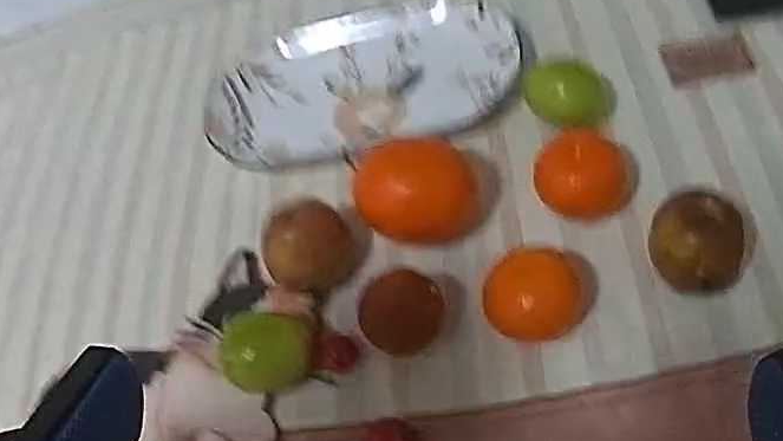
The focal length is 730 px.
Horizontally speaking, is the green fruit at (262, 345) between the big orange at (413, 190) and the right edge of the image?
[a] yes [b] no
[b] no

If the robot finishes with the brown fruit at (696, 239) and moves on to the big orange at (413, 190), is its sideways motion in the image to the right or left?
[a] left [b] right
[a] left

A tray lid slides in from the camera's right side. Which is hidden last: the green fruit at (262, 345) or the brown fruit at (696, 239)?
[a] the green fruit [b] the brown fruit
[a] the green fruit

